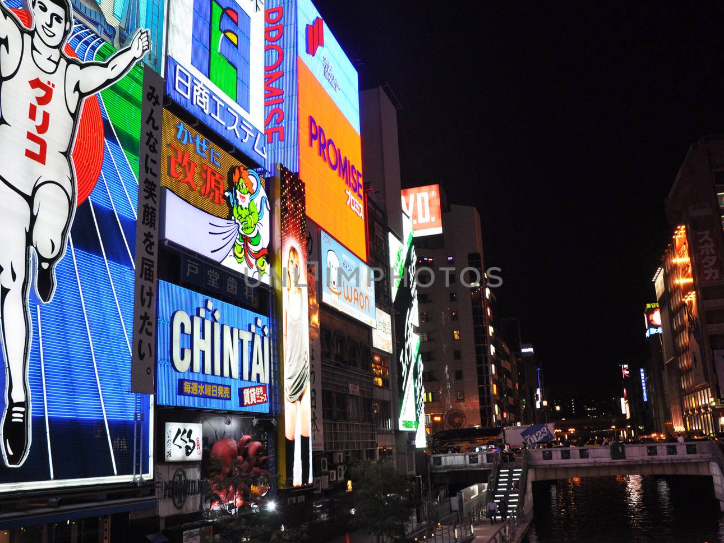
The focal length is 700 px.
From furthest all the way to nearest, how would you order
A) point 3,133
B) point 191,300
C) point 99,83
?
point 191,300
point 99,83
point 3,133

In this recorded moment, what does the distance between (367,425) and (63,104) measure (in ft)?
123

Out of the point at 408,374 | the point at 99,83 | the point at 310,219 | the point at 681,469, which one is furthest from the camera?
the point at 408,374

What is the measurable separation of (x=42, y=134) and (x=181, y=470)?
14771 mm

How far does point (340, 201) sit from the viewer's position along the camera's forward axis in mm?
56898

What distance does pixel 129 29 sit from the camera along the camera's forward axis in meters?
30.0

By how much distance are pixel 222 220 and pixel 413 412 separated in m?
40.2

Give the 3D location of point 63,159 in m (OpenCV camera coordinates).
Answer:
(-10.25, -3.84, 24.09)

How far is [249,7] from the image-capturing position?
42573 mm

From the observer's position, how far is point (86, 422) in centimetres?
2378

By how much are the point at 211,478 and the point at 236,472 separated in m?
1.10

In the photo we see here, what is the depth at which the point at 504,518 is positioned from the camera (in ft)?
167

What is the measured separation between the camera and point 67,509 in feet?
70.4

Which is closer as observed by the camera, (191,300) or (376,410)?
(191,300)

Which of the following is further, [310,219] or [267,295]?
[310,219]

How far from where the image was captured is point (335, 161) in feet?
189

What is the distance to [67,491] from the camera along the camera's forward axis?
22.3m

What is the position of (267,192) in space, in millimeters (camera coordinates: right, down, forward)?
(-5512, -4617, 40629)

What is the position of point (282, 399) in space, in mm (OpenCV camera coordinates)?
(-4311, 6991, 38030)

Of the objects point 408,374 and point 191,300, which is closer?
point 191,300

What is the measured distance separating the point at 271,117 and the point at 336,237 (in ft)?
34.2

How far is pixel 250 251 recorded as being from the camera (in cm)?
3746

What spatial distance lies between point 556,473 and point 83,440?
156ft
